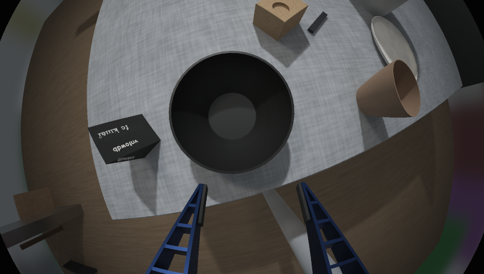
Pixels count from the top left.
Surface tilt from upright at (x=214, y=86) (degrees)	41
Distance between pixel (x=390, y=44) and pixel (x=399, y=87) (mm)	174
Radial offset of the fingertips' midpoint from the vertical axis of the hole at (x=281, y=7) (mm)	208
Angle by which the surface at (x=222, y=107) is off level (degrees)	0
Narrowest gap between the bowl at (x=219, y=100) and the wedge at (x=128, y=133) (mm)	51
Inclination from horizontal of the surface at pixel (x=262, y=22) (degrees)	90
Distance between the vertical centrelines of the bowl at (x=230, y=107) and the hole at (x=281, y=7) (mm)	151
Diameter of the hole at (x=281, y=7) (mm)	23
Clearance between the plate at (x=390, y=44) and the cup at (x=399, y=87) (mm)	83
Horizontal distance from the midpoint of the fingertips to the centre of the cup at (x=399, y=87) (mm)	219
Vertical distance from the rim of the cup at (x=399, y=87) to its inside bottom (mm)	79
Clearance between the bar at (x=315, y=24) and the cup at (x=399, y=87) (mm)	110
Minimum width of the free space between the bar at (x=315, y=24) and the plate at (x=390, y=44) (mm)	107
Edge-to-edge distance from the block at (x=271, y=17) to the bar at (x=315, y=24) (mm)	17
